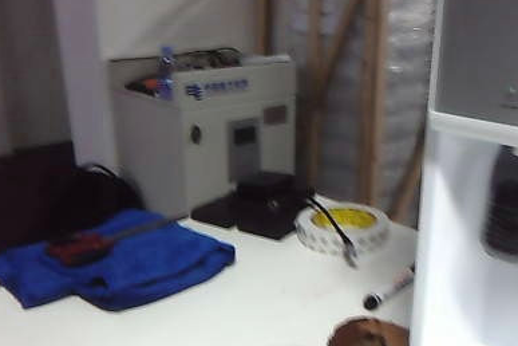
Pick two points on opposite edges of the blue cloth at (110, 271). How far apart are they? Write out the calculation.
True size ≈ 24.2 cm
Opposite edges: (4, 286), (234, 254)
Size in the image = sqrt((234 - 4)^2 + (286 - 254)^2) = 232 px
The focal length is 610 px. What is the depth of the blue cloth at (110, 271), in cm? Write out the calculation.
Depth = focal length * true size / size in the image = 610 * 24.2 / 232 = 63.6 cm
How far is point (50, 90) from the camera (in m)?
3.633
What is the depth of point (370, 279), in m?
0.676
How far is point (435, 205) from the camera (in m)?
0.456
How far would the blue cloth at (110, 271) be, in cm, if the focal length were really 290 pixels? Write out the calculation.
Depth = focal length * true size / size in the image = 290 * 24.2 / 232 = 30.2 cm
